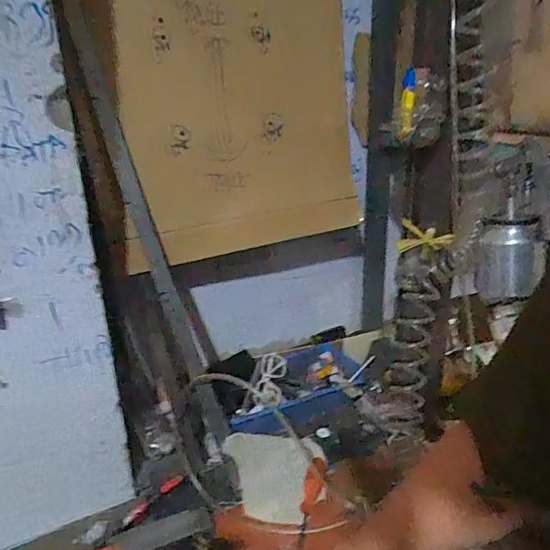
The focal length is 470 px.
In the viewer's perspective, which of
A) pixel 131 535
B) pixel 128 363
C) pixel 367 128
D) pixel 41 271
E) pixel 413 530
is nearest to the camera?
pixel 413 530

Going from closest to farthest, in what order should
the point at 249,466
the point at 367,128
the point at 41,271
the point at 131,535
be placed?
1. the point at 41,271
2. the point at 131,535
3. the point at 249,466
4. the point at 367,128

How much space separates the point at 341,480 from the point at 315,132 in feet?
2.31

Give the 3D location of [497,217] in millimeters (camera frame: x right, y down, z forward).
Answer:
(347, -89, 727)

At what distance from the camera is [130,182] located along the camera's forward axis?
74.1cm

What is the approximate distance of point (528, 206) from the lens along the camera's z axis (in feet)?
2.21

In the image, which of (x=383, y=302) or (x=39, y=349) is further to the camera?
(x=383, y=302)

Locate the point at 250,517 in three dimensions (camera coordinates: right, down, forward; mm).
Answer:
(-39, 388, 744)

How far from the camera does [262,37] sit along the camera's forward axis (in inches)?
33.10

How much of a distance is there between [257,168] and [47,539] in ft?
2.33

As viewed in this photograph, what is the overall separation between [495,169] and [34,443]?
2.677ft

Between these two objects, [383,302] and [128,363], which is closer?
[128,363]

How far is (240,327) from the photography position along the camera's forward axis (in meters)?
1.02

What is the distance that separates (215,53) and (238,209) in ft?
0.95

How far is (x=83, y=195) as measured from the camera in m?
0.62

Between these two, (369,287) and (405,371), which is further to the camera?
(369,287)

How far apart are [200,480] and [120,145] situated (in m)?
0.56

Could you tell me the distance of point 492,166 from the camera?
28.60 inches

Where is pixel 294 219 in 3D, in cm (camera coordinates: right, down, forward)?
(4.0, -11.7, 98.4)

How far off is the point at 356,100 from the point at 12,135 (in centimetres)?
68.2

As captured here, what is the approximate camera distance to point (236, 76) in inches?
39.35

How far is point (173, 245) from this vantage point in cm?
83.5

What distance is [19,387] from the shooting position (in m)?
0.65
